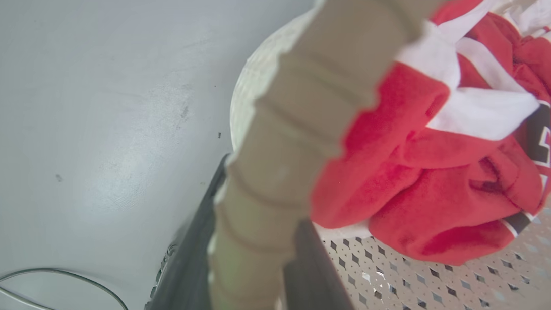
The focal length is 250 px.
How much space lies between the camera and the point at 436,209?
0.506 ft

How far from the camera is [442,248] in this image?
6.90 inches

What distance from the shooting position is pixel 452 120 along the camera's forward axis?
5.20 inches

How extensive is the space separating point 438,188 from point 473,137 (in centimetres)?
3.4

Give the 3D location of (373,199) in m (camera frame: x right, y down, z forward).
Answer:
(0.057, 0.026, 0.149)

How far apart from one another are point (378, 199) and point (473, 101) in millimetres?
71

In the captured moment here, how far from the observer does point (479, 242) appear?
174 mm

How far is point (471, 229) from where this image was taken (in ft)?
0.578

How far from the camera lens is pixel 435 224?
0.518ft

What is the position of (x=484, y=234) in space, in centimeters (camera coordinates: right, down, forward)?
(14.3, 5.5, 17.5)

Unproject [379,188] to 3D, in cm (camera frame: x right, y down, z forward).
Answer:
(5.9, 1.9, 14.6)

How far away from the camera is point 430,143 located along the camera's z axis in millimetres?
135

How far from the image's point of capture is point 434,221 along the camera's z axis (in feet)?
0.515

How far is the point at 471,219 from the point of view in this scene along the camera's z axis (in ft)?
0.512
